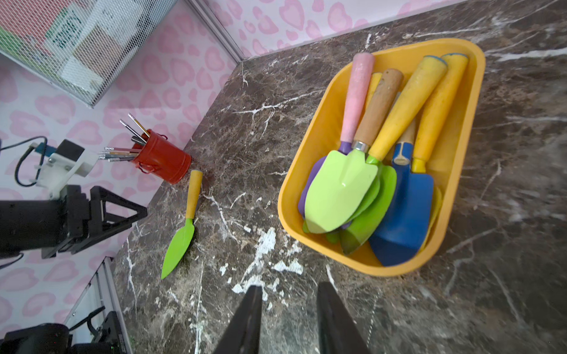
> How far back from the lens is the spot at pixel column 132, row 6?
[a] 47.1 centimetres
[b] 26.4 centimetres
a
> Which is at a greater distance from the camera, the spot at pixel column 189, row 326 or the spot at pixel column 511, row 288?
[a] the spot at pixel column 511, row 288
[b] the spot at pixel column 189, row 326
b
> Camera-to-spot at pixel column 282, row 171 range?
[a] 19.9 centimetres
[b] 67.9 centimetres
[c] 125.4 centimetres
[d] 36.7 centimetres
d
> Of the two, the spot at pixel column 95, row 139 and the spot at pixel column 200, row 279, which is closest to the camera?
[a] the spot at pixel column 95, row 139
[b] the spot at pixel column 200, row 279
b
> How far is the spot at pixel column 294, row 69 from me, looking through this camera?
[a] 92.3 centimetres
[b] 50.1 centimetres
b
